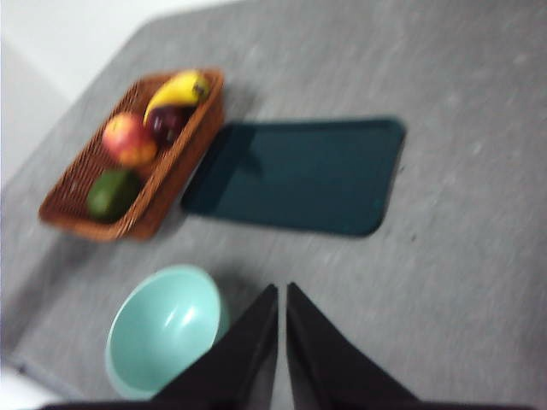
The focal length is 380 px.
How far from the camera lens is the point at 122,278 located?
487 mm

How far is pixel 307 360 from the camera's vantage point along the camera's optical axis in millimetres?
82

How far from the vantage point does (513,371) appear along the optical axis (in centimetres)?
27.7

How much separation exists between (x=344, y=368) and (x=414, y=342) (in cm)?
27.0

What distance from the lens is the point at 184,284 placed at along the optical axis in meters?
0.39

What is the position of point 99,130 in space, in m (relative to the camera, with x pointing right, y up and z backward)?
(-0.275, 0.112, -0.590)

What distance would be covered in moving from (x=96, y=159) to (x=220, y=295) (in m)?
0.36

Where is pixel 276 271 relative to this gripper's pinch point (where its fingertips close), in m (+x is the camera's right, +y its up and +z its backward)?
(-0.005, -0.041, -0.279)

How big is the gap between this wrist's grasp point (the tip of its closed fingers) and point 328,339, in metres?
0.04

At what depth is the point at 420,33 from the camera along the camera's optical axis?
51.9cm

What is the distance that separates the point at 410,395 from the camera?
6.9 centimetres

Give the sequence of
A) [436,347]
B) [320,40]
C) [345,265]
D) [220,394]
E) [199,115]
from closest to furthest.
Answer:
[220,394], [436,347], [345,265], [199,115], [320,40]

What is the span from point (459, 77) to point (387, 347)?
0.32 meters

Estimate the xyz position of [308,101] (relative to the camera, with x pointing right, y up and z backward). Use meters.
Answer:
(0.039, 0.143, -0.535)

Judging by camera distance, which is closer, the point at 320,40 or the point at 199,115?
the point at 199,115

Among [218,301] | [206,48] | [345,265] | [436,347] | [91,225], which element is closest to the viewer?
[436,347]

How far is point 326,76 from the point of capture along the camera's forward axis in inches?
21.59

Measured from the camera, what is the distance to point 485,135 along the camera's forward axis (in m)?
0.39

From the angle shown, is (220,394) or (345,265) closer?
(220,394)

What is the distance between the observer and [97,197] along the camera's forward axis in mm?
507

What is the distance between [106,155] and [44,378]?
317 millimetres

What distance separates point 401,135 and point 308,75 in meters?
0.20

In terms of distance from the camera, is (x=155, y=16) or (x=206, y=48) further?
(x=155, y=16)

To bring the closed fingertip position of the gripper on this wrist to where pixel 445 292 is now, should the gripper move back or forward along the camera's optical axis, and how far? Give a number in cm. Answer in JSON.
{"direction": "forward", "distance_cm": 20.2}

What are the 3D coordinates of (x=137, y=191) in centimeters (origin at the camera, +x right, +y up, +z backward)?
(-19.8, 1.7, -53.4)

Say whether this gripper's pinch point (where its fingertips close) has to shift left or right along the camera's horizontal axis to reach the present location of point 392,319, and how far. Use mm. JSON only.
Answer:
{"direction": "right", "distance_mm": 95}

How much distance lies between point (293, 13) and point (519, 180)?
1.632 feet
